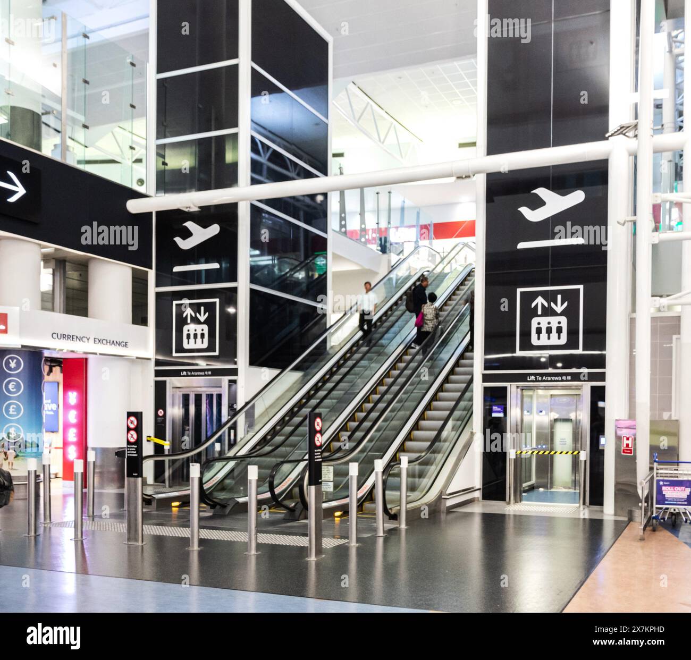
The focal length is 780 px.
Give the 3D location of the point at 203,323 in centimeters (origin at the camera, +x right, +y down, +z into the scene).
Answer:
(-281, -12, 1551)

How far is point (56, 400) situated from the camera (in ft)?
53.6

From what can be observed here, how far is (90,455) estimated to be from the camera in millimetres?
10680

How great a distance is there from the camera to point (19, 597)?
5910mm

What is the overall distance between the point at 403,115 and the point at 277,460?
1686 centimetres

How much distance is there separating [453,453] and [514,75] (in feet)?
20.8

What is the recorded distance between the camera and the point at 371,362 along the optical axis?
15.2 meters

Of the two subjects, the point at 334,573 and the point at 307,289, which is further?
the point at 307,289

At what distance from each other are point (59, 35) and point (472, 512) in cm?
1097

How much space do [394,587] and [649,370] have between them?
587cm

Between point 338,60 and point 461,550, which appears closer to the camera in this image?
point 461,550

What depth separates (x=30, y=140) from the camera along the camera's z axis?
12930mm

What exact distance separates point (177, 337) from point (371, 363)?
3928 mm

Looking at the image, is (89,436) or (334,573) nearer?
(334,573)

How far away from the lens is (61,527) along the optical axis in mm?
9742

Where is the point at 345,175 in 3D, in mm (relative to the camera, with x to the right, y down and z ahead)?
(5, -2624, 13312)

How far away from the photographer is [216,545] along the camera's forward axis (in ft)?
27.6

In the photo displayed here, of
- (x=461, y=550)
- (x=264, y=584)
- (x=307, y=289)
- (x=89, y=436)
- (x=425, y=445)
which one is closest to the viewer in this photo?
(x=264, y=584)

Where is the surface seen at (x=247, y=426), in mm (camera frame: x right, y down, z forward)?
(-1695, 1685, 13609)

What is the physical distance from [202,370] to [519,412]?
20.7 ft

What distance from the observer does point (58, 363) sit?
16188 mm

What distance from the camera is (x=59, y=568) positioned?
710 cm

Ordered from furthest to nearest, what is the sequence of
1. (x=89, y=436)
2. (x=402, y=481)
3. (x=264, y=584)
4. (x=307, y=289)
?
(x=307, y=289), (x=89, y=436), (x=402, y=481), (x=264, y=584)
